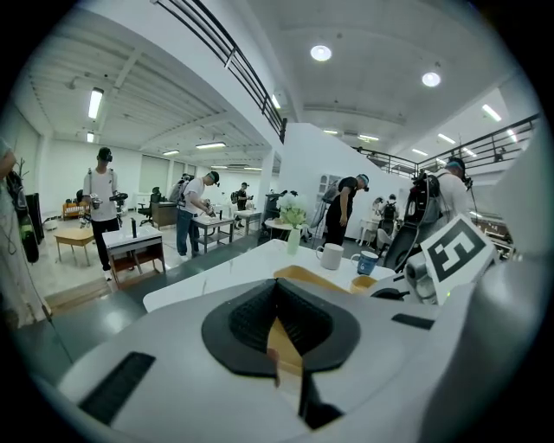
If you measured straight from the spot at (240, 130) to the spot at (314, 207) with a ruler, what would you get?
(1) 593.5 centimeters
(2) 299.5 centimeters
(2) 299.5 centimeters

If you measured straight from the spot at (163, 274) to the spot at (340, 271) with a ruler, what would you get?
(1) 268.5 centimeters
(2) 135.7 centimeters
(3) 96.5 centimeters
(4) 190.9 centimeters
(4) 190.9 centimeters

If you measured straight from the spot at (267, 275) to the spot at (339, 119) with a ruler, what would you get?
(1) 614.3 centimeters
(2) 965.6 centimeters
(1) 614.3 centimeters

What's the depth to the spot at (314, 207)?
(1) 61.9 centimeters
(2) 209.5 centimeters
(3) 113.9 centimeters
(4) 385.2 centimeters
(4) 385.2 centimeters

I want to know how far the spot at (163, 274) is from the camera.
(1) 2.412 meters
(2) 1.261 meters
(2) 1.261 meters

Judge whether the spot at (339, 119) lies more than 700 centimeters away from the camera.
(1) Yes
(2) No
(2) No

